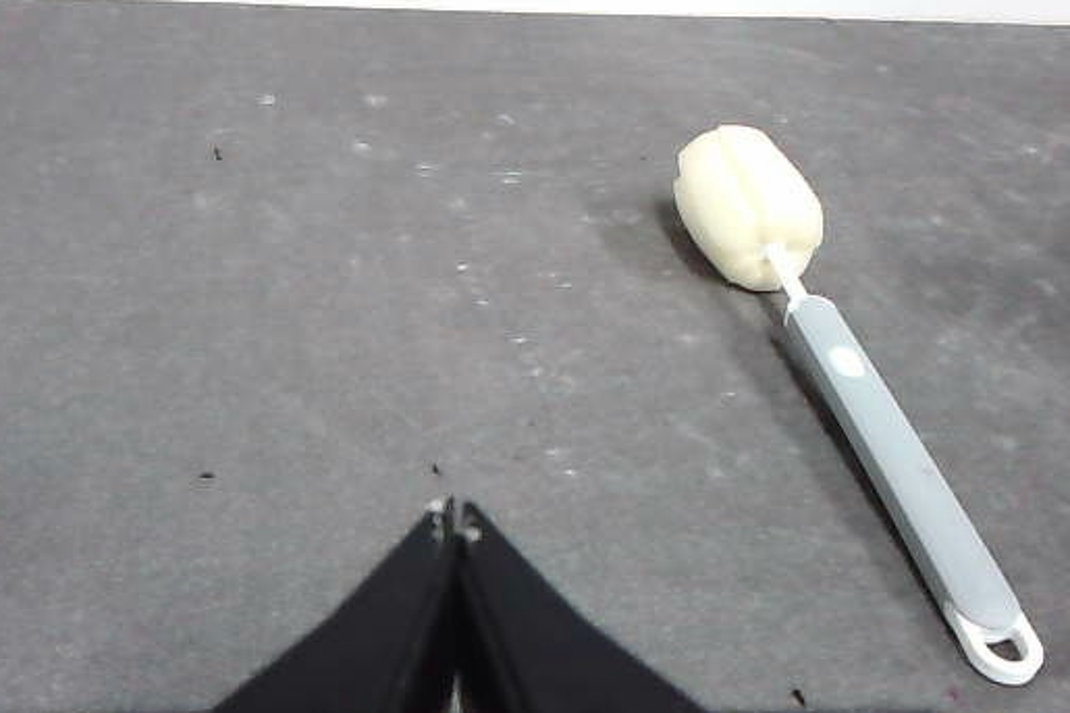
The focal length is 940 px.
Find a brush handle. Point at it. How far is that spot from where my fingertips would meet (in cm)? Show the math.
Where the fingertips would meet: at (453, 535), depth ≈ 13.3 cm
Brush handle: at (971, 591), depth ≈ 27.0 cm
Ahead = object depth - fingertip depth = 27.0 - 13.3 = 13.7 cm
Right of the fingertips ≈ 14.7 cm
Down from the fingertips ≈ 4.3 cm
Straight-line distance = √(ahead² + right² + down²) = √(13.7² + 14.7² + 4.3²) = 20.5 cm
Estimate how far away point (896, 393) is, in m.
0.369
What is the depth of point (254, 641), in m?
0.250
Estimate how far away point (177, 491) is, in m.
0.294
